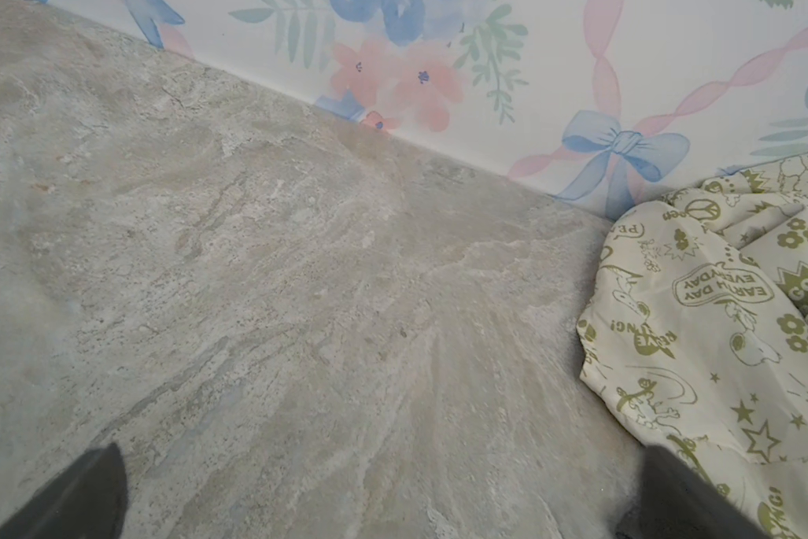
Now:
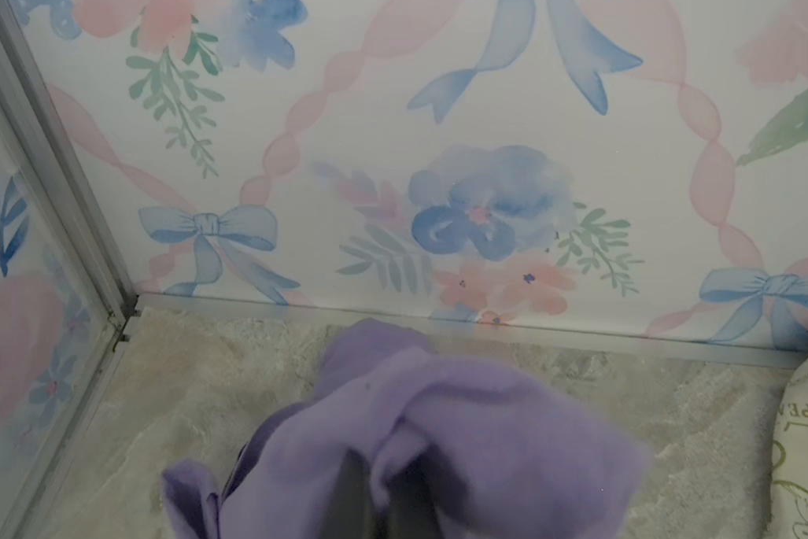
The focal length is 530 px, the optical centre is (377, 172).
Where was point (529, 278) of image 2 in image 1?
[424, 78]
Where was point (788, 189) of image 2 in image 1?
[659, 29]
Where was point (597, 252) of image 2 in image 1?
[492, 60]
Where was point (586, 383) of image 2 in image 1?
[454, 182]
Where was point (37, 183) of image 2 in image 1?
out of view
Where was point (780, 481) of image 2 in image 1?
[606, 266]
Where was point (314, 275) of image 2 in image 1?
[204, 11]
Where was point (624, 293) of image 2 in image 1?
[502, 118]
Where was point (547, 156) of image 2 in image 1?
out of view
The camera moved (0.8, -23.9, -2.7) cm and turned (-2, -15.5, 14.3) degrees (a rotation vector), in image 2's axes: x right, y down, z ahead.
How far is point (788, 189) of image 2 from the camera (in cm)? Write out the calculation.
Match in image 1: (659, 29)
Lens distortion: small, but non-square pixels can throw off triangulation
Estimated depth: about 44.9 cm
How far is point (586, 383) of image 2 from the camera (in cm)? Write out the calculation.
Match in image 1: (454, 182)
Lens distortion: small, but non-square pixels can throw off triangulation
Estimated depth: about 52.2 cm
